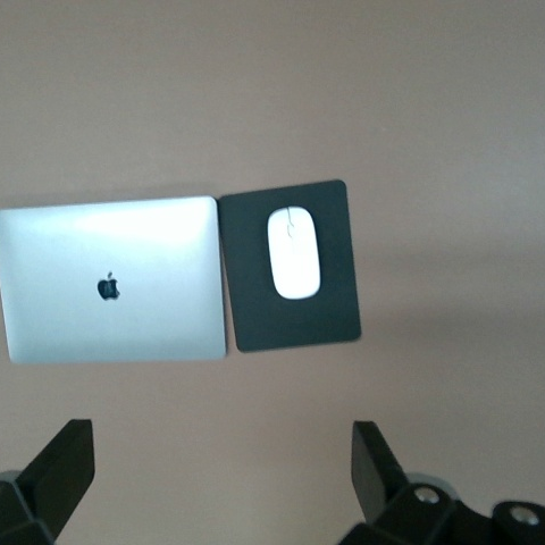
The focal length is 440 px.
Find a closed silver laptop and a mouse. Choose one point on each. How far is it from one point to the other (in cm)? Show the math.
Closed silver laptop: pixel (110, 281), depth ≈ 57.6 cm
Mouse: pixel (295, 252), depth ≈ 55.1 cm
Difference across the image ≈ 24.2 cm
Depth difference = 57.6 - 55.1 = 2.5 cm
Total distance = sqrt(difference across the image^2 + depth difference^2) = sqrt(24.2^2 + 2.5^2) = 24.3 cm
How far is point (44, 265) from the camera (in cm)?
58.3
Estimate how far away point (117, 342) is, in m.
0.588
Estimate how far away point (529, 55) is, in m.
0.513
